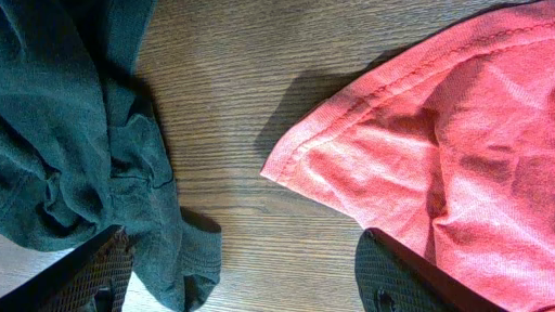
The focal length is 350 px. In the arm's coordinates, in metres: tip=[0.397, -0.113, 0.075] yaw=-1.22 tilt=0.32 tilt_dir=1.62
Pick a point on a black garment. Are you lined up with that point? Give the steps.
Black garment: pixel (27, 129)
Spot straight below the gripper: (292, 142)
Offset right in the picture ≈ -0.117 m
Offset up in the picture ≈ 0.006 m
Picture right, in the arm's axes = (cos(yaw), sin(yaw)) = (cos(-1.22), sin(-1.22)) = (0.344, -0.939)
Picture up, in the arm's axes = (-sin(yaw), cos(yaw)) = (0.939, 0.344)
Move = offset right × picture right + offset up × picture up = -0.117 × (0.344, -0.939) + 0.006 × (0.939, 0.344) = (-0.035, 0.112) m
Goal = tip + move = (0.397, -0.113) + (-0.035, 0.112) = (0.362, -0.001) m
Distance to move = √((-0.035)² + 0.112²) = 0.117 m
Lined up (within 0.02 m)? 0.117 ≥ 0.02, so no
